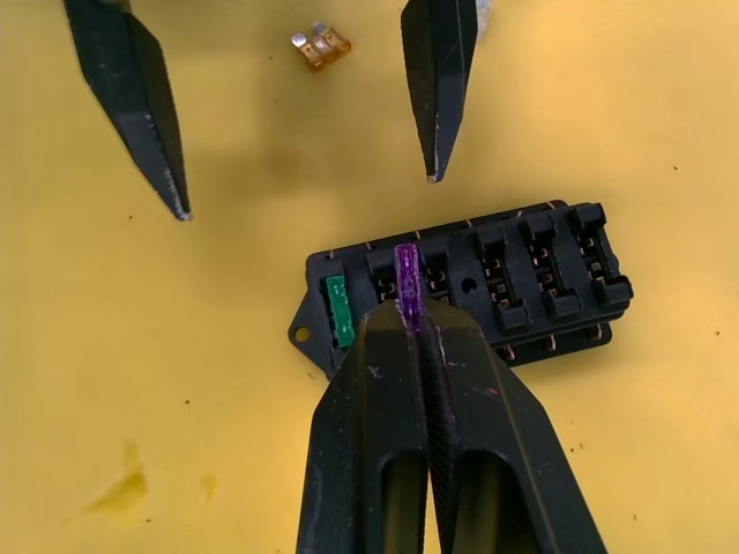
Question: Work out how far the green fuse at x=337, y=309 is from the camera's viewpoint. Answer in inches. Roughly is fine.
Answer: 5 inches.

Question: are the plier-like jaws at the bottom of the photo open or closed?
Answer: they're closed around a small part.

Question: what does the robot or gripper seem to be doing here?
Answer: it seems to be putting a fuse into a fuse block or pulling one out.

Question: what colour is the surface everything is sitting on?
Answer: the surface is yellow.

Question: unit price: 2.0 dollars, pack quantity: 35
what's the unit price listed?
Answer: the unit price is 2.0 dollars.

